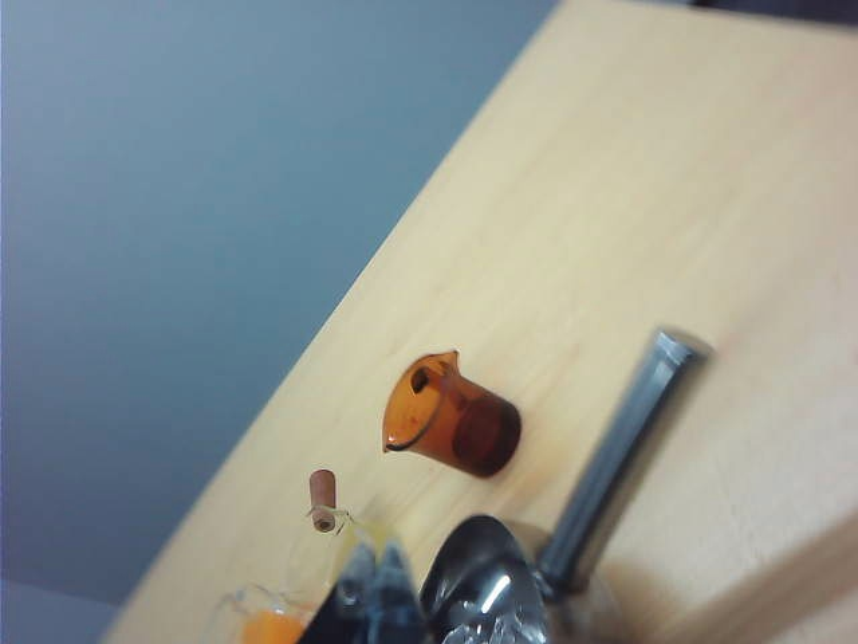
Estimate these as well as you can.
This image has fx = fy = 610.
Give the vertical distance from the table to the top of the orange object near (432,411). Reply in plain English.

Its top is 6.2 centimetres up.

